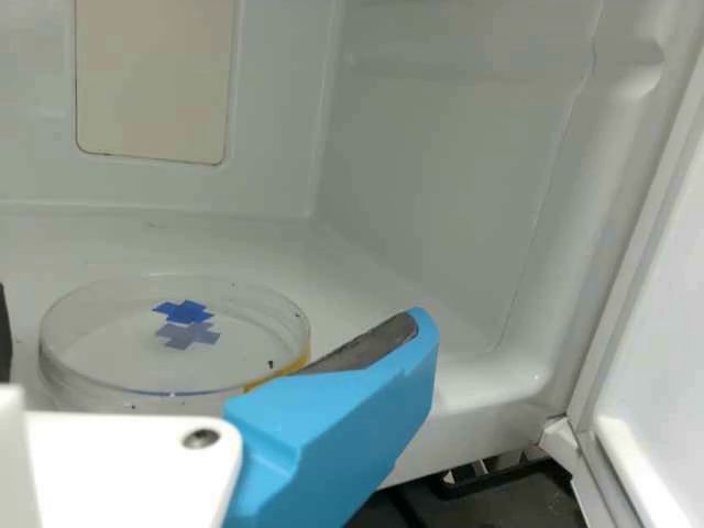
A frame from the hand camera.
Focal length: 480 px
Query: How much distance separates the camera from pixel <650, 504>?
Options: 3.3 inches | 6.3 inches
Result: 6.3 inches
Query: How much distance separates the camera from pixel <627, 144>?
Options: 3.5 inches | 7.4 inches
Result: 7.4 inches
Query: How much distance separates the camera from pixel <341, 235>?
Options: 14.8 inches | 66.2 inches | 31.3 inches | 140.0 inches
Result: 14.8 inches
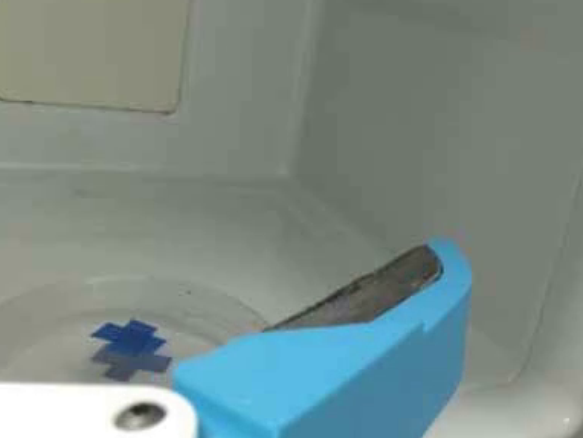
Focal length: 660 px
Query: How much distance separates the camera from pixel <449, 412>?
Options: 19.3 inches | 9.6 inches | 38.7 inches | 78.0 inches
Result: 9.6 inches
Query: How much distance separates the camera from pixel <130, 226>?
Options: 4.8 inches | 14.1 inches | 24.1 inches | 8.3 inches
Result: 14.1 inches
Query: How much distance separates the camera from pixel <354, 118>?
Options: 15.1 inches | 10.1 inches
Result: 15.1 inches
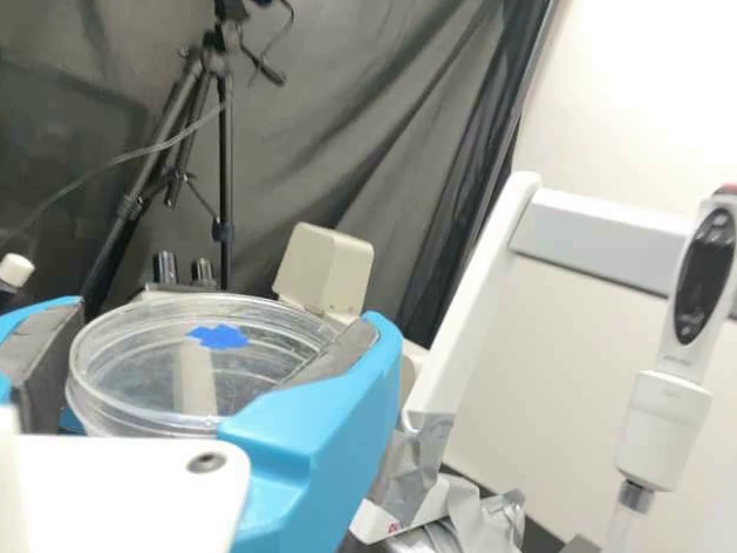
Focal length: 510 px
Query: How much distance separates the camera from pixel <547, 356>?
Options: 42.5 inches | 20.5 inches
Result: 42.5 inches
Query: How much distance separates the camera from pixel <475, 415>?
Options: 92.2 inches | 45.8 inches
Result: 45.8 inches
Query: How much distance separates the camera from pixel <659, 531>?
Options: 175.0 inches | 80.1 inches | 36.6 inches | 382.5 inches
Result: 36.6 inches
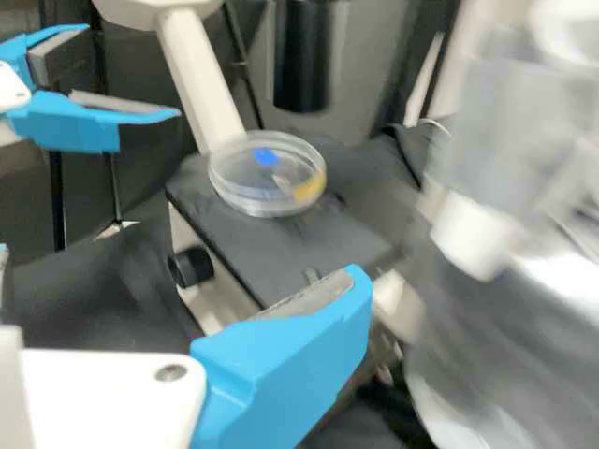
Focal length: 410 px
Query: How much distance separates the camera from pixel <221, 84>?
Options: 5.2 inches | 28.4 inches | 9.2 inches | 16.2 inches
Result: 16.2 inches
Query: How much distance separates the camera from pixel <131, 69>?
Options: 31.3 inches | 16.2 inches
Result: 31.3 inches
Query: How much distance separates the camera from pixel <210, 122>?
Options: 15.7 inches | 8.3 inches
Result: 15.7 inches
